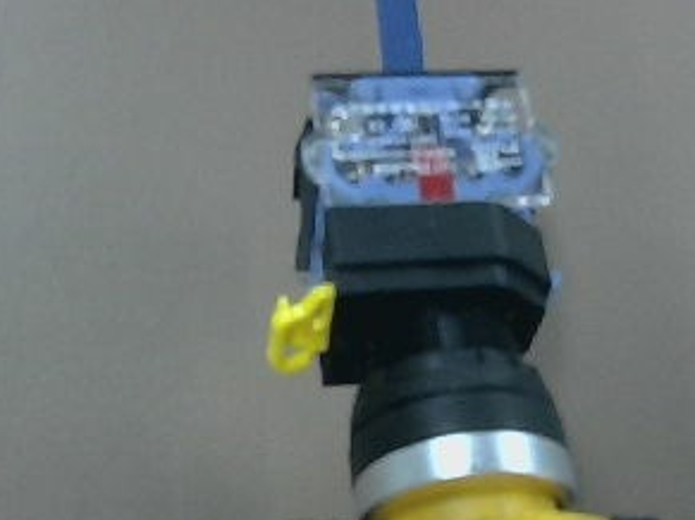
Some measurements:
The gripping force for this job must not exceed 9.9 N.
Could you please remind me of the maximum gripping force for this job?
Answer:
9.9 N
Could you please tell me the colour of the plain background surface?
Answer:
Greyish brown
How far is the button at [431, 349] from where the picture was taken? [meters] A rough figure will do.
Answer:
~0.14 meters
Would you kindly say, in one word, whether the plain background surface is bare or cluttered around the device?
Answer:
Bare
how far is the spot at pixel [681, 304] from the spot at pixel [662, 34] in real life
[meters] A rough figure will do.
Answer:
~0.07 meters
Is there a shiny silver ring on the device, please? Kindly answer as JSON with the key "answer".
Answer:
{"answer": "yes"}
